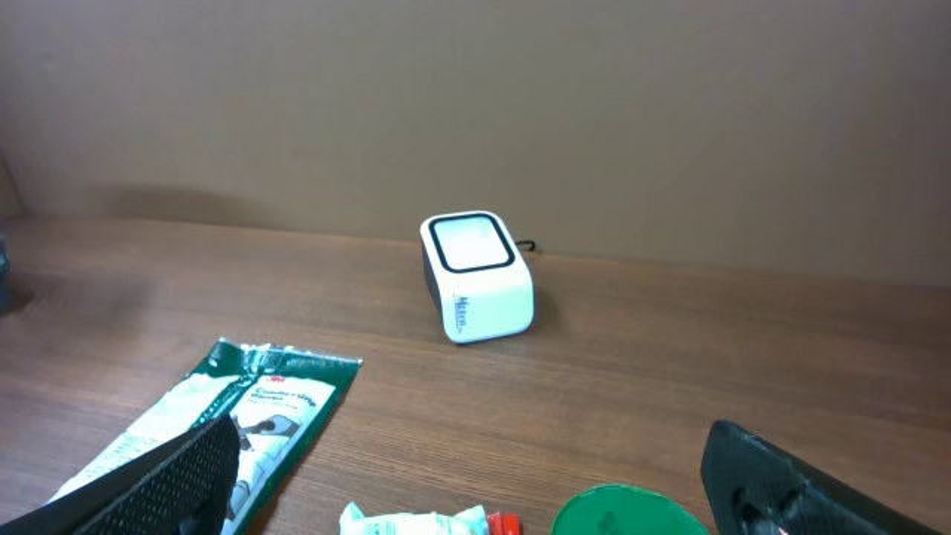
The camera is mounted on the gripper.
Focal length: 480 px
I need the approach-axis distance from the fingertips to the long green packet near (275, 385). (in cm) 23 centimetres
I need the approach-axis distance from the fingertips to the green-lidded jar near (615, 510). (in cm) 6 centimetres
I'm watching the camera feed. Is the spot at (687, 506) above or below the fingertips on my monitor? Below
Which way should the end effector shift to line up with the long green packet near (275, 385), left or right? Left
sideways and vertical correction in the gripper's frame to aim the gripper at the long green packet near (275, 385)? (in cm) Left: 15 centimetres and down: 17 centimetres
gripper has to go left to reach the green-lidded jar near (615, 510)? No
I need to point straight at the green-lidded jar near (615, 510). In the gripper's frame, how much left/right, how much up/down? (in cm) Right: 6 centimetres and down: 10 centimetres
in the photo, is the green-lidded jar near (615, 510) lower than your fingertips Yes
